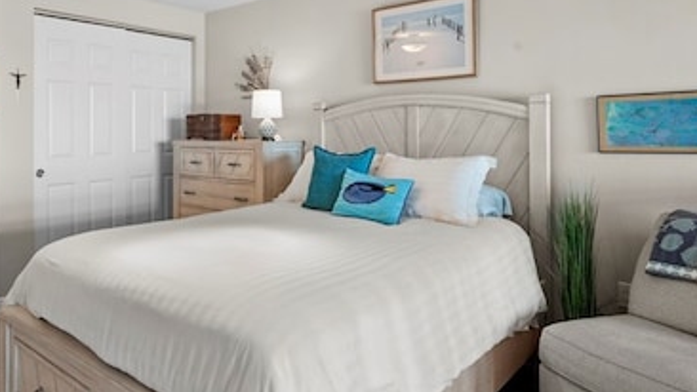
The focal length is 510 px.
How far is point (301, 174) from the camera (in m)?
3.395
